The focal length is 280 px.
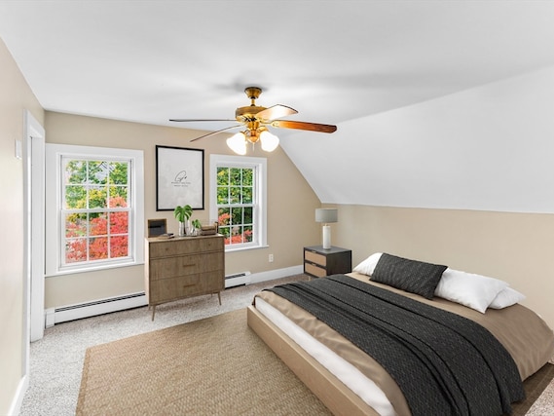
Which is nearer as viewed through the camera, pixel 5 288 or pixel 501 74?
pixel 5 288

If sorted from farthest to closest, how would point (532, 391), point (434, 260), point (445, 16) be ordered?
point (434, 260)
point (532, 391)
point (445, 16)

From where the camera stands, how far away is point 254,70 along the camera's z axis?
2174 millimetres

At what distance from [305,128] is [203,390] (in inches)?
89.0

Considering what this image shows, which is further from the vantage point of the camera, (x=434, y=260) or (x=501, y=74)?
(x=434, y=260)

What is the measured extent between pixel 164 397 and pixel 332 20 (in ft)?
8.99

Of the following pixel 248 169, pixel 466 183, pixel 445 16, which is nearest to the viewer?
pixel 445 16

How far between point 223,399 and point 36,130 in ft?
9.38

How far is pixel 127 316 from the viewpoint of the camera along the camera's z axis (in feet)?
11.3

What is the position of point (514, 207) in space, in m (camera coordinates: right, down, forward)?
(2.53, -0.01, 3.16)

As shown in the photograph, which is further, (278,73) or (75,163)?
(75,163)

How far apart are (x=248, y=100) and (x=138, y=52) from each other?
47.5 inches

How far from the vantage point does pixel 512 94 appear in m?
2.40

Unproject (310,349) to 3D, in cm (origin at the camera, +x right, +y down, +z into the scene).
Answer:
(25, 110, 223)

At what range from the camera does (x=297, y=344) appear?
2.39 m

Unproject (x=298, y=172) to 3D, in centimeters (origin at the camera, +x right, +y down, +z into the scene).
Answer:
(38, -64, 521)

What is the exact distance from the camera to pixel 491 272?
3381 millimetres

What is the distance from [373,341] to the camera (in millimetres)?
1934

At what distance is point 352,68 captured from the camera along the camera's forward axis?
2168 mm

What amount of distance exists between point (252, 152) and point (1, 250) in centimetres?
344

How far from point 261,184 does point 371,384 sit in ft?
11.4

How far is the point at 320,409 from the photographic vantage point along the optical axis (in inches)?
78.9

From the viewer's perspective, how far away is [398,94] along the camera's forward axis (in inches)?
106
